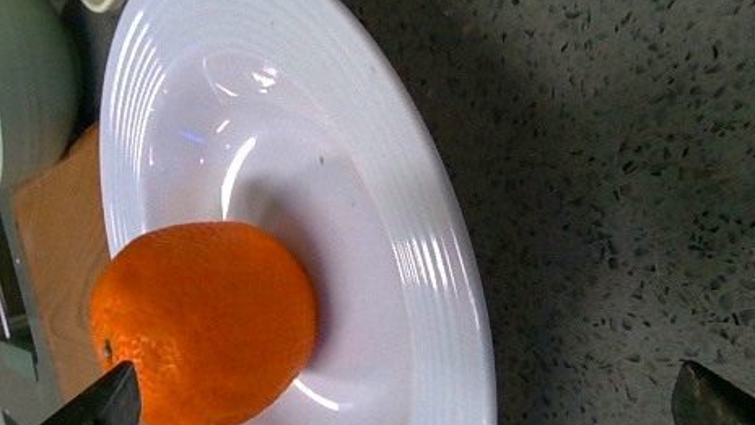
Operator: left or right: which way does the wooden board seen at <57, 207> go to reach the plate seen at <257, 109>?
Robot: Right.
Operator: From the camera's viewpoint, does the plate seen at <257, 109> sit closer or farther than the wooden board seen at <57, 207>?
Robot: Closer.
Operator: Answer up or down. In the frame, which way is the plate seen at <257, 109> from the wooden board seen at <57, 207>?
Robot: Up.
